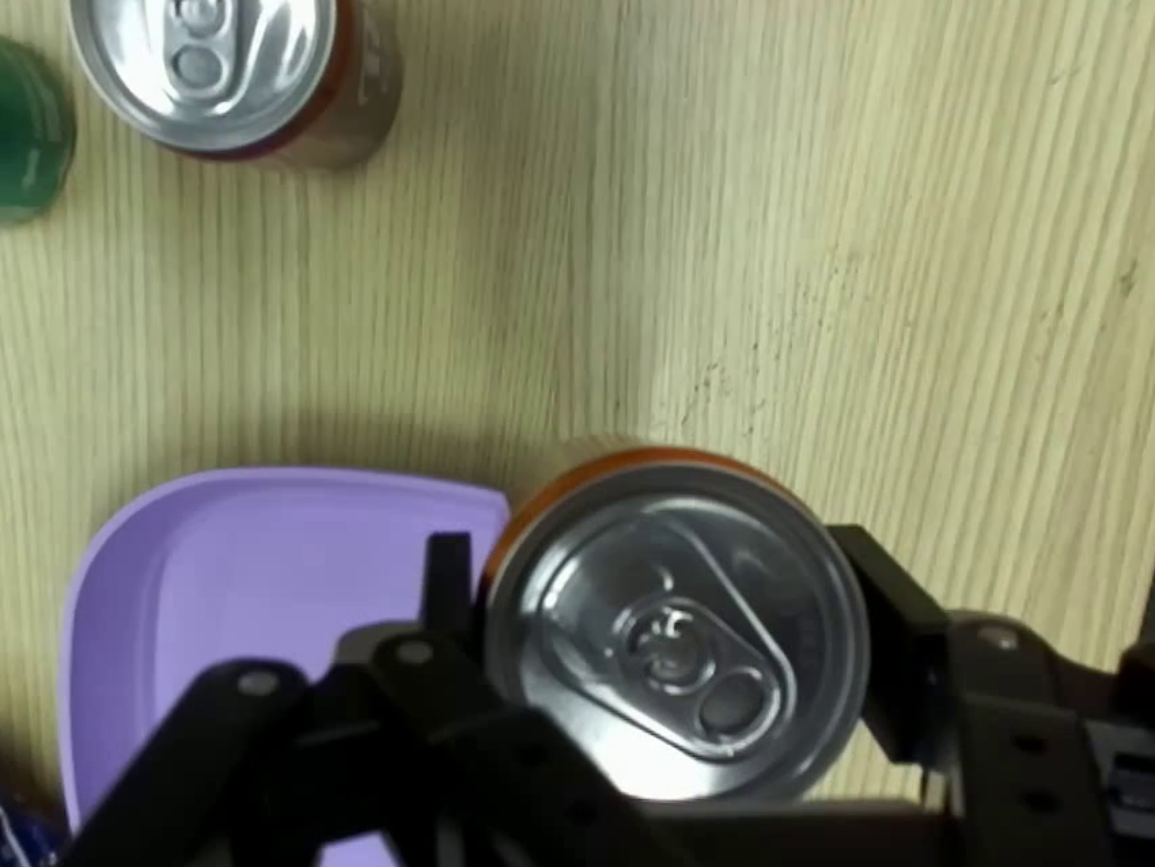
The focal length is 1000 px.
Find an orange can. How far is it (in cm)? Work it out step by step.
Pixel: (676, 606)
Opposite edges: (483, 598), (868, 650)
Size in the image = √((868 − 483)² + (650 − 598)²) = 388 px
True size ≈ 5.6 cm
Distance from the camera = focal length × true size ÷ size in the image = 1000 × 5.6 ÷ 388 = 14.4 cm
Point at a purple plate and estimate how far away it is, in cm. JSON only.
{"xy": [283, 541], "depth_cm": 33.7}
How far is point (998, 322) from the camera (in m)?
0.307
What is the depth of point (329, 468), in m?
0.331
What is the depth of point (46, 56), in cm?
30.1
